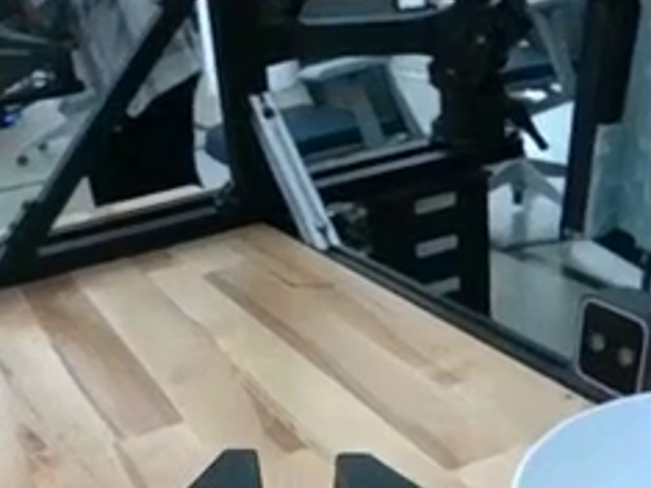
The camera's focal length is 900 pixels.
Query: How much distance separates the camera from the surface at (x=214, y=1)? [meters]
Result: 0.789 m
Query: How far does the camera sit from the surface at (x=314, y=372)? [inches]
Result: 20.8 in
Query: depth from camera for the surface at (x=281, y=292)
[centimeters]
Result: 66.0 cm
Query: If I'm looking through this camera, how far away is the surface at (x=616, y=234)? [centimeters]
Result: 277.3 cm
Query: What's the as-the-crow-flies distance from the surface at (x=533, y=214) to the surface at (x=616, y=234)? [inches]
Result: 10.9 in
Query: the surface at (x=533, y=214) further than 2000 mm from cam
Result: Yes
